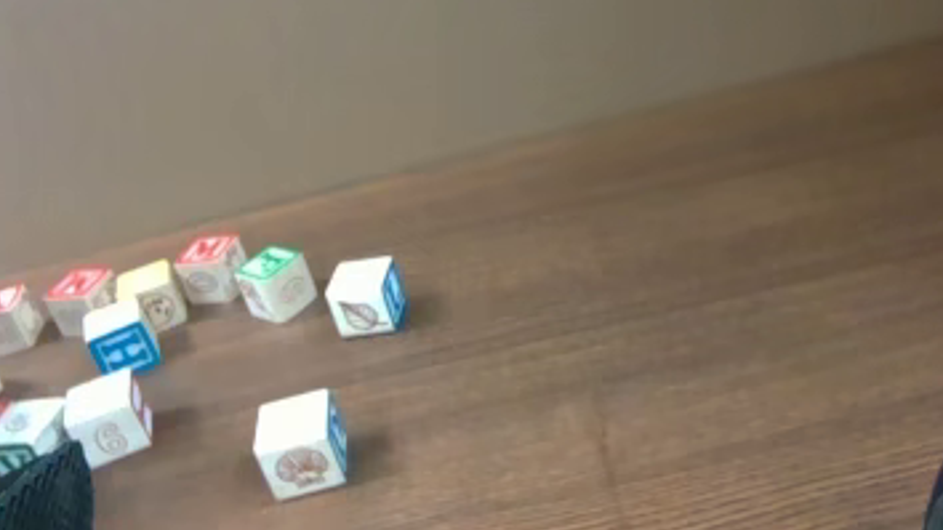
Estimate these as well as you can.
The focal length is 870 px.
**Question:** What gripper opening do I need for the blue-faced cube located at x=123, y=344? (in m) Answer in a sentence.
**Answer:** To grasp the blue-faced cube located at x=123, y=344, the gripper must open about 0.034 m.

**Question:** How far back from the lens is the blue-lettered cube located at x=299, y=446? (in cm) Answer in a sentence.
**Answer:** Measured from the camera, the blue-lettered cube located at x=299, y=446 is 34.7 cm away.

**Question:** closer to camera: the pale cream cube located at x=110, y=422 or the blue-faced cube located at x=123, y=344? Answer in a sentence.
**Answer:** Of the pale cream cube located at x=110, y=422 and the blue-faced cube located at x=123, y=344, the shallower in depth is the pale cream cube.

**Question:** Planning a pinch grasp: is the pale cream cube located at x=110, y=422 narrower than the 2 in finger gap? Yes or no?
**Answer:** Yes.

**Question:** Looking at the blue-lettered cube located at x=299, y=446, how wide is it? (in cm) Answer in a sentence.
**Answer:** Width-wise, the blue-lettered cube located at x=299, y=446 comes in at 3.7 cm.

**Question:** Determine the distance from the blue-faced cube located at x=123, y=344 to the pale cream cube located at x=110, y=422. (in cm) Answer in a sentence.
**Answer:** The blue-faced cube located at x=123, y=344 and the pale cream cube located at x=110, y=422 sit about 7.5 cm from each other.

